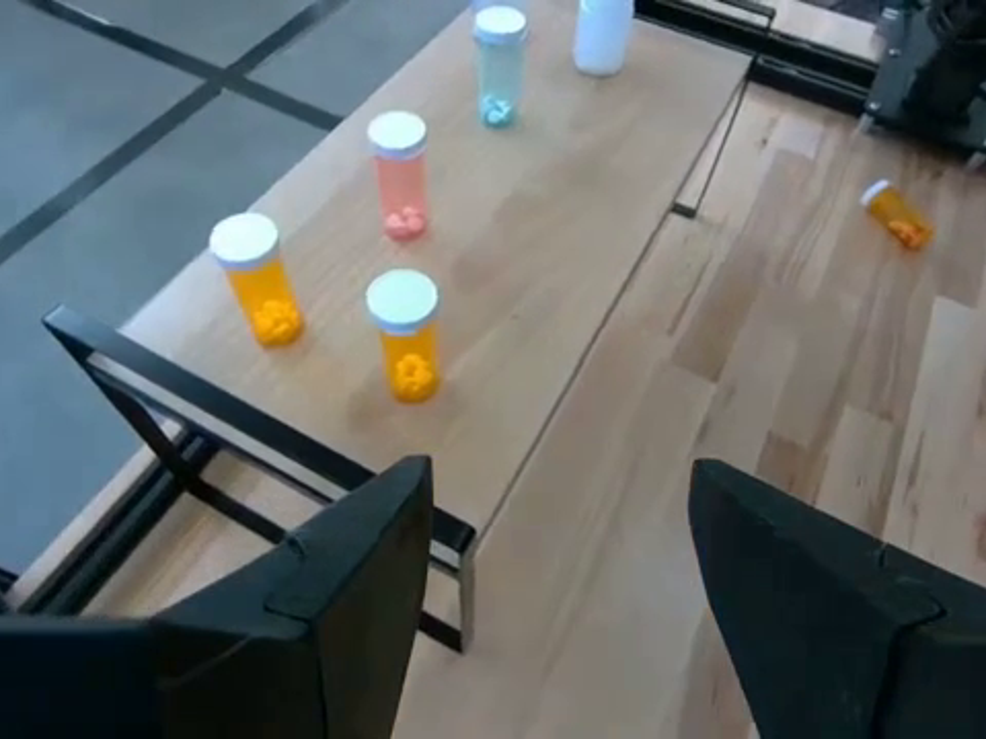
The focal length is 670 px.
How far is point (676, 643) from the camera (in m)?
0.392
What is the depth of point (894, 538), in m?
0.428
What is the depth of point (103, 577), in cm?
38.8
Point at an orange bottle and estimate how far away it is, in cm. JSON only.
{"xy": [894, 212], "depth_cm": 56.8}
